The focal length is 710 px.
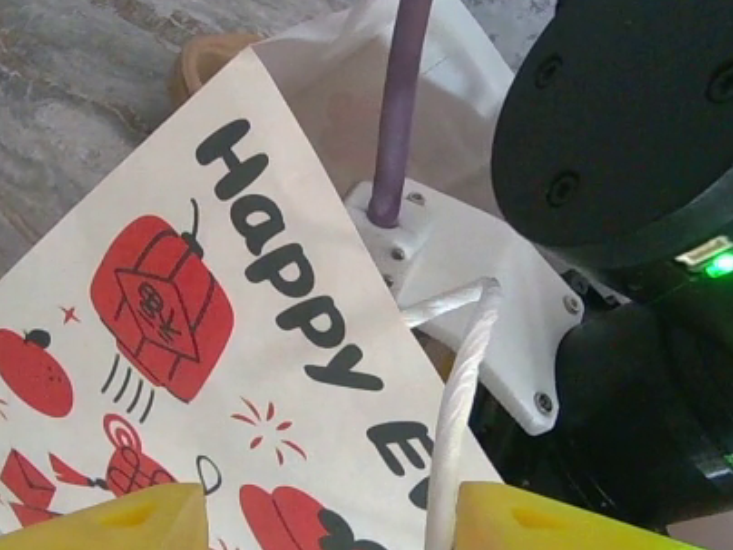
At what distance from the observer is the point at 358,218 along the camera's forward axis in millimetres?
176

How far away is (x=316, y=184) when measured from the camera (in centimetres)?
15.8

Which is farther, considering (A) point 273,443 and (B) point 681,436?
(A) point 273,443

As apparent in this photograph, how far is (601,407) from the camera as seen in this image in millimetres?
180

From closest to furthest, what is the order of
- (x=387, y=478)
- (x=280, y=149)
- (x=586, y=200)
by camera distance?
(x=586, y=200)
(x=280, y=149)
(x=387, y=478)

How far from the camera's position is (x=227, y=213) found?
17.1 cm

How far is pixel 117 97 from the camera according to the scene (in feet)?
1.494

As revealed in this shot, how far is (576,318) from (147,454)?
0.138m

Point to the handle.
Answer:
(458,407)

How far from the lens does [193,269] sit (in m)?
0.183

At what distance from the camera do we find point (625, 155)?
10.4 cm

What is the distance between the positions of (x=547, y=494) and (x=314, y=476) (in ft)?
0.198

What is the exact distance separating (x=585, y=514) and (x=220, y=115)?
118mm

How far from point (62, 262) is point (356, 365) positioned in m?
0.097

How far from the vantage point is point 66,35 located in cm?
44.3

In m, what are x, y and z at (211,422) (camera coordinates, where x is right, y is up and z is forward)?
(-0.045, -0.042, 0.203)

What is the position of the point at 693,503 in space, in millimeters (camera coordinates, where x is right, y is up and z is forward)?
(78, -54, 175)
